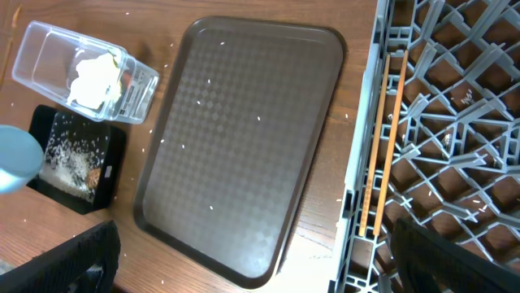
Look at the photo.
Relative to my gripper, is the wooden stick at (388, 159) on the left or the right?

Right

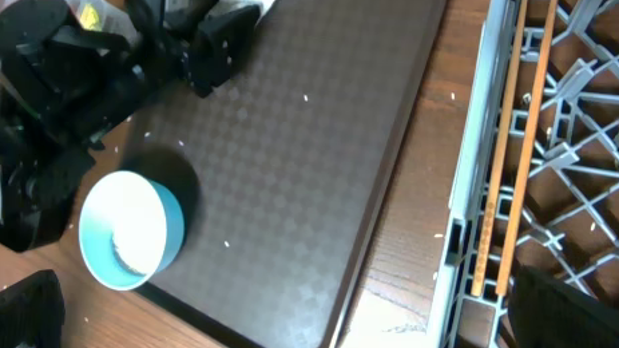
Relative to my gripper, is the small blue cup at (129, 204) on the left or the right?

Left

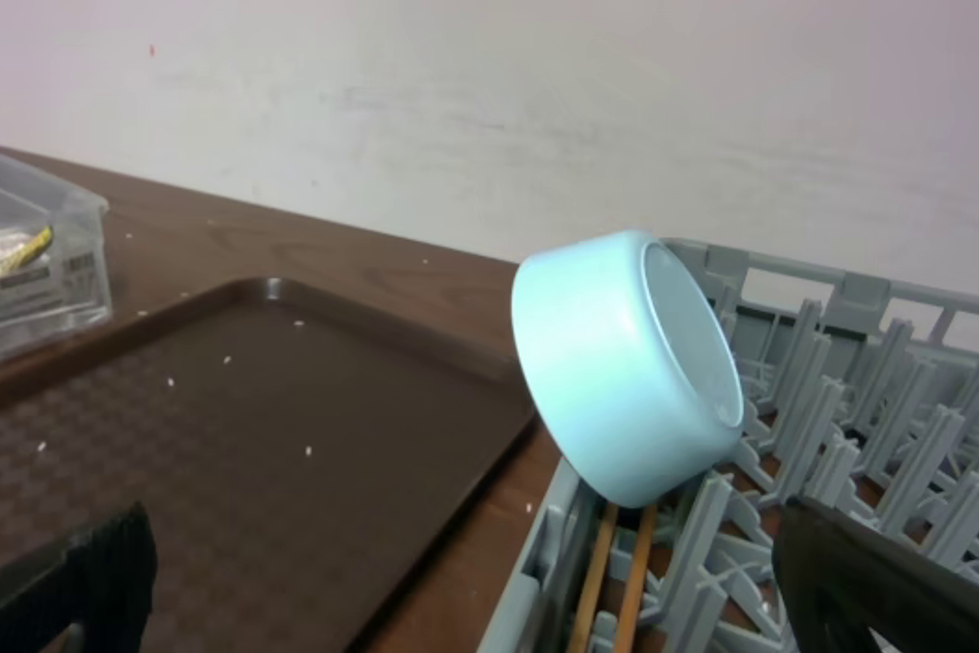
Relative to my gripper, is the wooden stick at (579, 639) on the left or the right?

Right

